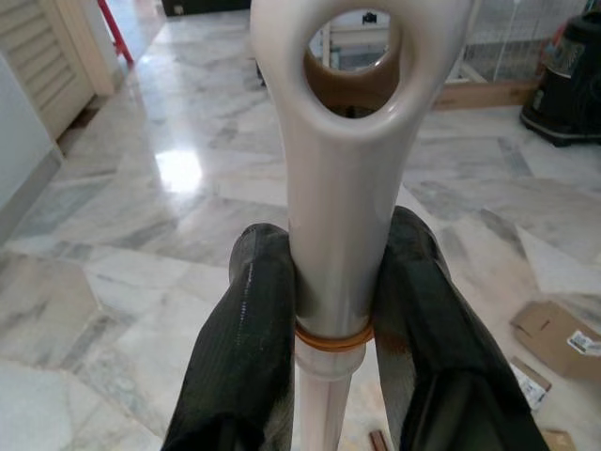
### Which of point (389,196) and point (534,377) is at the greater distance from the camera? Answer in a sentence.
My answer is point (534,377).

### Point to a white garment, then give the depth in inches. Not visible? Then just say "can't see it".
can't see it

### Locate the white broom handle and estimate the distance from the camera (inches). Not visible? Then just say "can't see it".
(342,140), 2 inches

